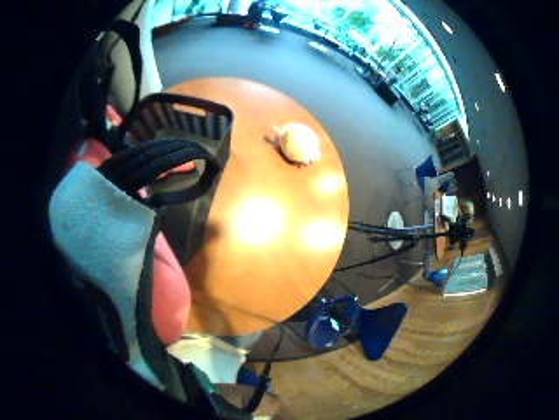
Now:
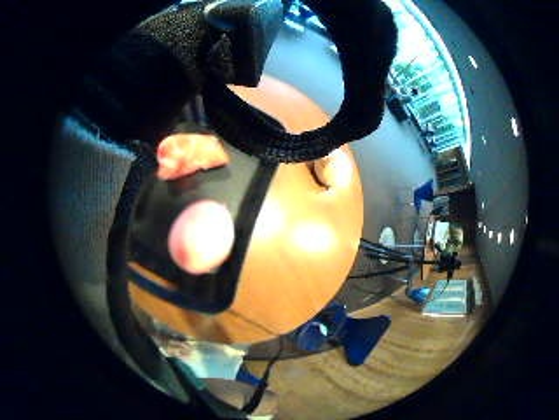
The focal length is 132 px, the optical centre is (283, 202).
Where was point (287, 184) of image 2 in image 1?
[256, 172]
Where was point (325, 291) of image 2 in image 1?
[315, 277]
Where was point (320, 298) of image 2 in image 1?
[310, 284]
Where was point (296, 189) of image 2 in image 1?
[265, 174]
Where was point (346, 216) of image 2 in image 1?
[328, 195]
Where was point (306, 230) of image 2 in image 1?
[280, 211]
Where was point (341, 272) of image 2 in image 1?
[333, 256]
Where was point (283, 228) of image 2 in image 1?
[254, 211]
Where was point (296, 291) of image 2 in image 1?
[278, 277]
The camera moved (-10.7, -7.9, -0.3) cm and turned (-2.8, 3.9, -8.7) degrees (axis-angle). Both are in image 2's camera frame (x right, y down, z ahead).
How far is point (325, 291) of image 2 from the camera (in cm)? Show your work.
In image 1: (315, 277)
Lens distortion: too large to triangulate
Estimated depth ≈ 39.2 cm
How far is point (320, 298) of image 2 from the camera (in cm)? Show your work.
In image 1: (310, 284)
Lens distortion: too large to triangulate
Estimated depth ≈ 38.1 cm
